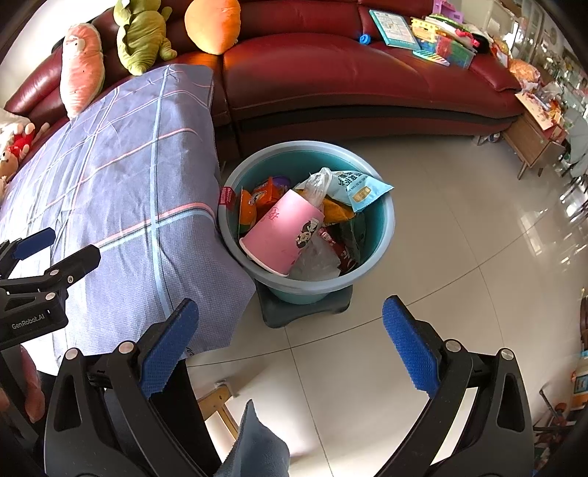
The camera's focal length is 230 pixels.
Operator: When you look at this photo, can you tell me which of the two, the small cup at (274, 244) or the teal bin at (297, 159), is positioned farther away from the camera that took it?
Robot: The teal bin.
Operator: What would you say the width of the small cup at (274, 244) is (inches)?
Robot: Approximately 2.2 in.
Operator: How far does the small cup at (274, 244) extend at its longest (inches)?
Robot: 3.4 in end to end.
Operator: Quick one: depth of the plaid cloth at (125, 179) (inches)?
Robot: Its depth is about 9.2 in.
